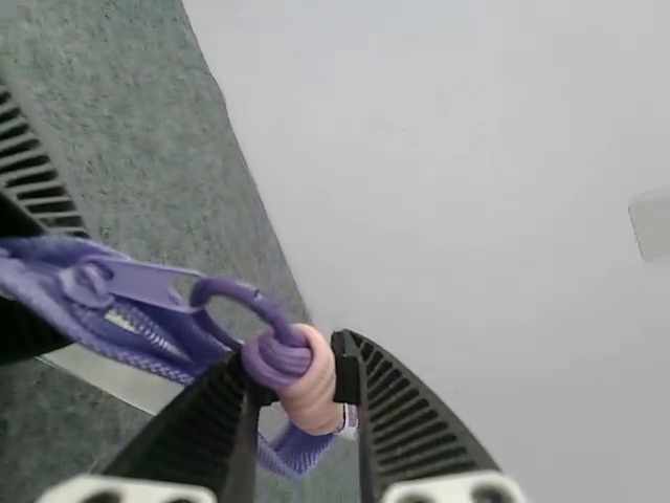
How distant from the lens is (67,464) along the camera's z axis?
274 mm

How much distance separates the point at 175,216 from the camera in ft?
1.450

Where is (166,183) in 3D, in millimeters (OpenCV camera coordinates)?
(-154, -60, 451)

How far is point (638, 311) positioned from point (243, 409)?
410mm

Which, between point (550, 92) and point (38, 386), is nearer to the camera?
point (38, 386)

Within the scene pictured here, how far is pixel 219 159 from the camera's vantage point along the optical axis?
52.2cm

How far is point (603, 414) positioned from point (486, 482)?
0.432m

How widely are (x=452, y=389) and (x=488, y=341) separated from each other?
0.064 m

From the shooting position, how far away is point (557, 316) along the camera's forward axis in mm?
427

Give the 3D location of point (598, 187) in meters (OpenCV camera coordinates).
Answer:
(0.219, -0.049, 0.390)

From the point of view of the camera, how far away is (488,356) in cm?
45.9

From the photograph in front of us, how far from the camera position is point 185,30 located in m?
0.527

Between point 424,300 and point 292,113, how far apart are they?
0.229 meters

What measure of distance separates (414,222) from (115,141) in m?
0.280

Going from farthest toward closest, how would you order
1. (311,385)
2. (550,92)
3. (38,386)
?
(550,92), (38,386), (311,385)

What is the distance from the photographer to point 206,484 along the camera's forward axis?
0.265ft

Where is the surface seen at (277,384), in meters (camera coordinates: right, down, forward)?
(-0.011, 0.030, 0.105)

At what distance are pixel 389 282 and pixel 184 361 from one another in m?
0.375

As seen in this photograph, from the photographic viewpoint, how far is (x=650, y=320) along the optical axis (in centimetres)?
39.9

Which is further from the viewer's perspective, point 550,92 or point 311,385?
point 550,92

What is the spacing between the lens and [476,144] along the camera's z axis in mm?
417

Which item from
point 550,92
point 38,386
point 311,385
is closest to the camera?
point 311,385

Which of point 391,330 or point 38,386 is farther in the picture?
point 391,330
